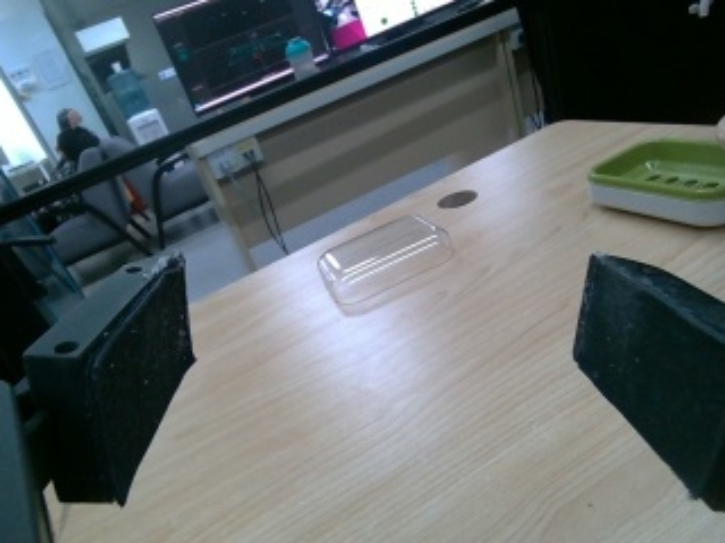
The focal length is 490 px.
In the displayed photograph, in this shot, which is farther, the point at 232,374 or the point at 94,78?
the point at 94,78

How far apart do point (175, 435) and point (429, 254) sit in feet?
0.991

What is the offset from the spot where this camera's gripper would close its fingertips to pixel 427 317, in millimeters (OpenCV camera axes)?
(52, 38, 321)

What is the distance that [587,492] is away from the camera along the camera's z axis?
253 mm

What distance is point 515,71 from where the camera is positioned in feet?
5.409

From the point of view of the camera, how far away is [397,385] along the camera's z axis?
36.8cm

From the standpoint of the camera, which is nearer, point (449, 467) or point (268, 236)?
point (449, 467)

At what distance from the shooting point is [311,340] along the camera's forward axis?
46.6 cm

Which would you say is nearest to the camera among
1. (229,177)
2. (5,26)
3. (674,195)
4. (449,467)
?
(449,467)

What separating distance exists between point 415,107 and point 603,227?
1.221 meters

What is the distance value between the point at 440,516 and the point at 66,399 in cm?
24.5

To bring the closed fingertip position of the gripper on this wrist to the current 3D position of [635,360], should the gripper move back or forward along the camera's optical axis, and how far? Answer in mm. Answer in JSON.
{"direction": "back", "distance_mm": 23}

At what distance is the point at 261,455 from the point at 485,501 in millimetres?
163

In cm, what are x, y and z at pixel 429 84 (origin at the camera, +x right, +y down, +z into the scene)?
(20.9, -59.1, 156.6)

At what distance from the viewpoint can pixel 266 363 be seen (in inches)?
18.03

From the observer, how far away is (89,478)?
69 mm

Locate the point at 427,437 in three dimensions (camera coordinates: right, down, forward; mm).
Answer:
(41, 106, 316)

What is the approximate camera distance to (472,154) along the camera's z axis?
172.6cm

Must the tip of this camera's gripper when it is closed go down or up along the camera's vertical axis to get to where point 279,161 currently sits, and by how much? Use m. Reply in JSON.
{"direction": "up", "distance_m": 0.339}

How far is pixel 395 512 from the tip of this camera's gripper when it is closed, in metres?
0.213

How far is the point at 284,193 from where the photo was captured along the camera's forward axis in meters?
1.543

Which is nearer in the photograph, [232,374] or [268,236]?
[232,374]

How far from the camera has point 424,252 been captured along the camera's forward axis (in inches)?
20.98

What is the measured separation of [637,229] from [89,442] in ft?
1.536

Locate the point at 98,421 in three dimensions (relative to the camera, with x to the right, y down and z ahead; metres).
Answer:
(-0.038, 0.021, 0.067)

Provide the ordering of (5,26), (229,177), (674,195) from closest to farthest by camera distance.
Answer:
(674,195) < (229,177) < (5,26)

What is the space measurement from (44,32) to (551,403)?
4517 mm
